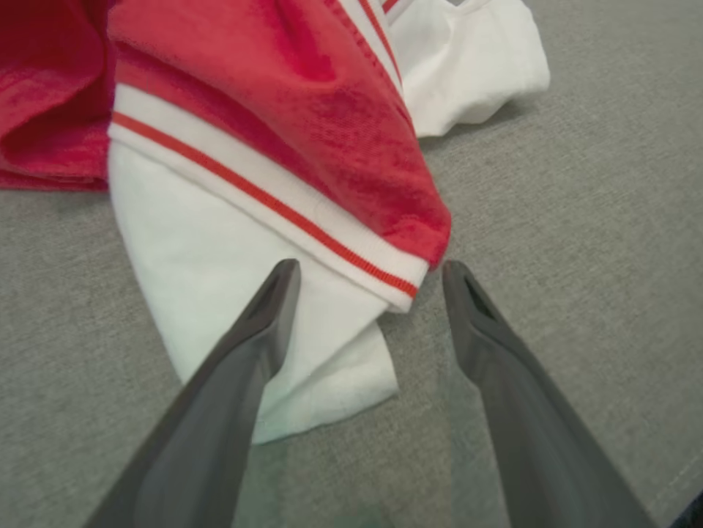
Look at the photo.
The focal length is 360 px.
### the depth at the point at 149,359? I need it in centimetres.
10.9

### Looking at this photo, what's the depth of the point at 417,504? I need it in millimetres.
99

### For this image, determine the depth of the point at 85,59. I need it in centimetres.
11.3

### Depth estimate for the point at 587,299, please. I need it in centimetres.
12.8

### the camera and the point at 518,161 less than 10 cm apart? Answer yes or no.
No

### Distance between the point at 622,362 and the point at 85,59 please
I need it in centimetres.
20.9

